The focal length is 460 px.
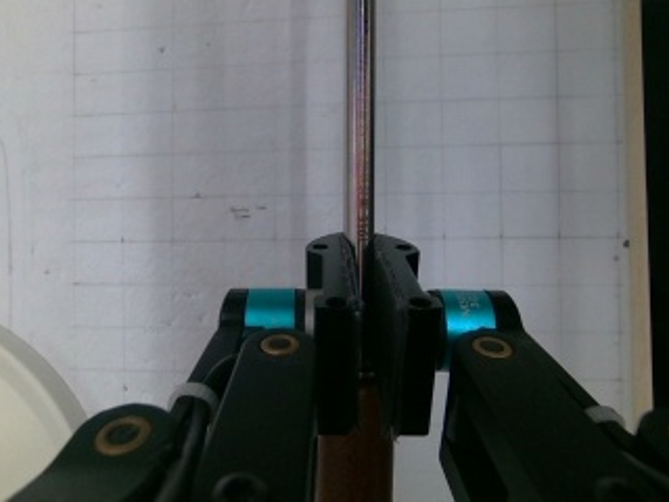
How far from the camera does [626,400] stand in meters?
0.19

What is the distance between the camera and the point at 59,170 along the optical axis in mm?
202

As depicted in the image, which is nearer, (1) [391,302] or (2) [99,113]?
(1) [391,302]

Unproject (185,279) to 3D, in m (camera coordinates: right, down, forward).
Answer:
(-0.066, 0.013, 0.199)

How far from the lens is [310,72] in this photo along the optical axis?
19.7 cm

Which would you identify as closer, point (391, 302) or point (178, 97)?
point (391, 302)

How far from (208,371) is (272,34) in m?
0.17

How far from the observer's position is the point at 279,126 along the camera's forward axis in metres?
0.20

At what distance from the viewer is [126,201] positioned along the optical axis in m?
0.20

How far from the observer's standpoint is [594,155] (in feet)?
0.63

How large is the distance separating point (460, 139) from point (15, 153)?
0.20 meters

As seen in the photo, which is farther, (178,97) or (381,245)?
(178,97)

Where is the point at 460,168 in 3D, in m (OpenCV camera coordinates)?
(0.053, -0.035, 0.194)

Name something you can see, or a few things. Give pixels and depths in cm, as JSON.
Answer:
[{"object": "brown wooden handle", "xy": [356, 461], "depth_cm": 9.2}]

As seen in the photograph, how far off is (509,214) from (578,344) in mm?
60

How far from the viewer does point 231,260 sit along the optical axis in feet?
0.65

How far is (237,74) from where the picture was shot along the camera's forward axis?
19.9 cm

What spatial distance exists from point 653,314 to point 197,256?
299 millimetres
